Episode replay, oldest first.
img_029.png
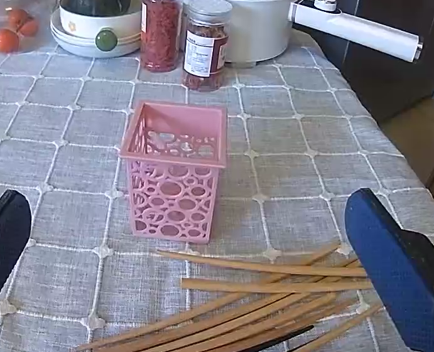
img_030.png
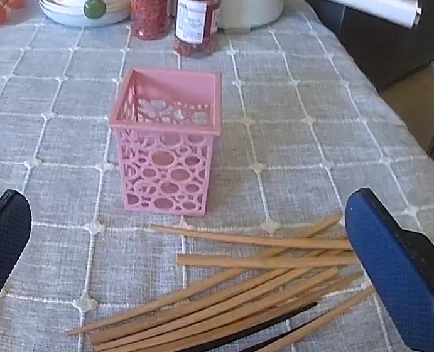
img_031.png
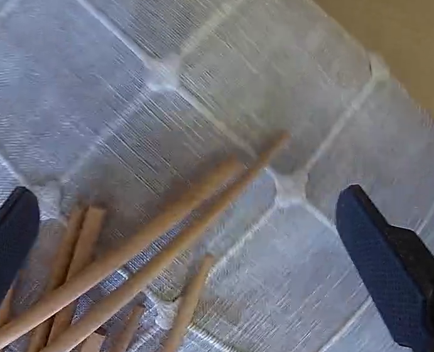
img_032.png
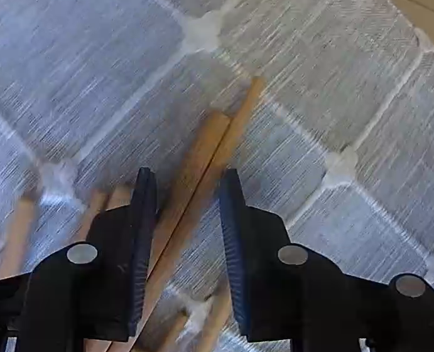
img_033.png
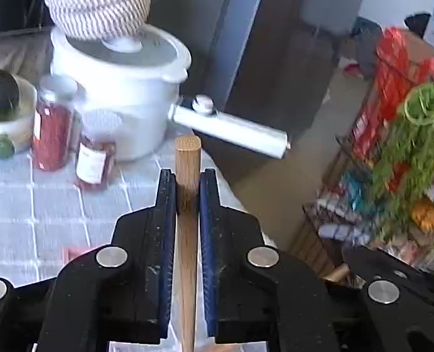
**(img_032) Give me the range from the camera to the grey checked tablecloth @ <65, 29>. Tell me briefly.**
Maybe 4.7 inches.

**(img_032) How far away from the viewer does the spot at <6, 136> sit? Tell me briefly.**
4.7 inches from the camera.

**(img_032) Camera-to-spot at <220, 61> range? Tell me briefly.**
Roughly 5.1 inches.

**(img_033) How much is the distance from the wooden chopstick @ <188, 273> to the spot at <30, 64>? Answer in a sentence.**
It's about 29.6 inches.

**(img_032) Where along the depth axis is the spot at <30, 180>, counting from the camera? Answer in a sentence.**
It's roughly 4.8 inches from the lens.

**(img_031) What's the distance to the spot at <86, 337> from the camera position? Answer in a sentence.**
The camera is 6.0 inches from the spot at <86, 337>.

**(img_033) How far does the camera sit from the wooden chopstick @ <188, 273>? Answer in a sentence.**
It's about 5.3 inches away.

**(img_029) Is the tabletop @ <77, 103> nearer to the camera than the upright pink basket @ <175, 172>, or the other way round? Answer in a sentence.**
The upright pink basket is nearer the lens.

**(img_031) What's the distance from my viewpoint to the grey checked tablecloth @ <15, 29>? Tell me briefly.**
Roughly 5.4 inches from the viewpoint.

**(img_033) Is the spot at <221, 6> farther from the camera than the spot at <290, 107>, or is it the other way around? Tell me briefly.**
the spot at <290, 107>

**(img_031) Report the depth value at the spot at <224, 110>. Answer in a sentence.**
That's 6.1 inches.

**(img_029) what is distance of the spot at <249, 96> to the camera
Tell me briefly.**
Somewhere near 20.7 inches.

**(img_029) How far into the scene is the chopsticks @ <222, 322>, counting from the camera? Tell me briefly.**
Close to 11.3 inches.

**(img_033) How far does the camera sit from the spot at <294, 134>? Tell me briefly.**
Roughly 55.5 inches.

